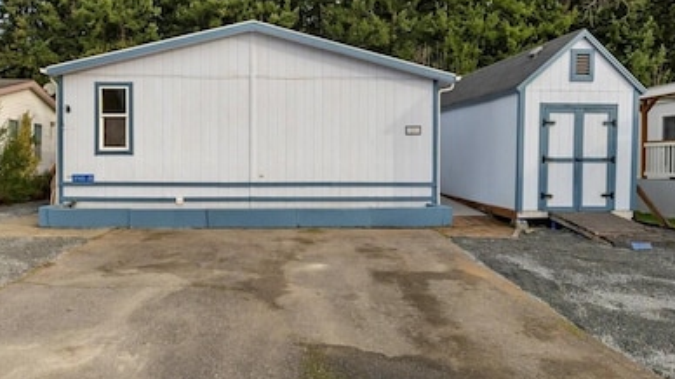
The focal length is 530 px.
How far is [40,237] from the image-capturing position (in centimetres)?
816

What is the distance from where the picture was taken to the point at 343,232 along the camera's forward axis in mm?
9429

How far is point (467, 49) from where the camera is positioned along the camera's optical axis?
791 inches

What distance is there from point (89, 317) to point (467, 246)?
18.3ft

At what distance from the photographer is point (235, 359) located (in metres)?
3.71

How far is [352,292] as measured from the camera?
5.53m

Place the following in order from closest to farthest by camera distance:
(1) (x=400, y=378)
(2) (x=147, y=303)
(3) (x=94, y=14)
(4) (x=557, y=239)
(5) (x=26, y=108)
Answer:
(1) (x=400, y=378)
(2) (x=147, y=303)
(4) (x=557, y=239)
(5) (x=26, y=108)
(3) (x=94, y=14)

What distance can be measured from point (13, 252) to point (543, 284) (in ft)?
22.1

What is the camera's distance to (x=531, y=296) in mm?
5583

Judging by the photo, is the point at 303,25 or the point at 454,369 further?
the point at 303,25

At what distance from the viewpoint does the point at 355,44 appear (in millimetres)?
20002

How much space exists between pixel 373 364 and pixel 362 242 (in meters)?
4.73

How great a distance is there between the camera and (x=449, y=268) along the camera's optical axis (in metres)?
6.74

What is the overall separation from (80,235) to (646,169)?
12.5m

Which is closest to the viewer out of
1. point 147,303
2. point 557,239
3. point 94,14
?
point 147,303

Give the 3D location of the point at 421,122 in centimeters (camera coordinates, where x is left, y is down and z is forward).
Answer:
(-157, -129, 1012)

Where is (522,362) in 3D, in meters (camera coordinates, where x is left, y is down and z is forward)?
(-1.27, 1.19, 3.86)

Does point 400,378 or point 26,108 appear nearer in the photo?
point 400,378

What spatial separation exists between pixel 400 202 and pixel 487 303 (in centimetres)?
495

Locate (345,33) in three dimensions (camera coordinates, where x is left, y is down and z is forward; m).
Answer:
(-0.26, -6.12, 20.41)

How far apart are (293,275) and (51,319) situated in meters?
2.62

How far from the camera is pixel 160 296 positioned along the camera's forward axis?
17.0 ft

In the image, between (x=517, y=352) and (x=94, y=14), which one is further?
(x=94, y=14)
